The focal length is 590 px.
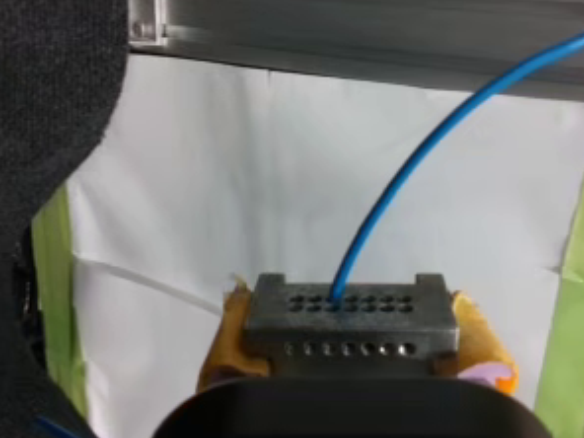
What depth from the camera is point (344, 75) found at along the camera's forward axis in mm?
344

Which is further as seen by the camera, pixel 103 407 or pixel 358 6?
pixel 103 407

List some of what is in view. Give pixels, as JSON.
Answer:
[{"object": "grey connector", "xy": [350, 312]}, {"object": "blue cable", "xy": [413, 168]}]

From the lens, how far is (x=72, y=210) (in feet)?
1.640

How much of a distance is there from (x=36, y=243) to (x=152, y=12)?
0.241 metres

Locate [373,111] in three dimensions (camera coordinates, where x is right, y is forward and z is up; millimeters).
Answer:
(47, 337, 61)

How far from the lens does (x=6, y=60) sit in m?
0.334

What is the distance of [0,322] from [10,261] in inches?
2.08

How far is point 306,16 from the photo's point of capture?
0.348 meters

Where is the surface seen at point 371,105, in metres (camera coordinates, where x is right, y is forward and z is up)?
(0.045, 0.337, 0.064)

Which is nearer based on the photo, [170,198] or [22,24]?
[22,24]

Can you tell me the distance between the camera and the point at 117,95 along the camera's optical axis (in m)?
0.411

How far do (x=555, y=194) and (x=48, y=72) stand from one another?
0.292 meters

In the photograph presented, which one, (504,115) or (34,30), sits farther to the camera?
(34,30)

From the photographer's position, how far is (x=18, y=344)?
0.546 metres

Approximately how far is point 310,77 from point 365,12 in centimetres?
4.9

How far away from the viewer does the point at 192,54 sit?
0.397 meters

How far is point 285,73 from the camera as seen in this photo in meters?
0.361
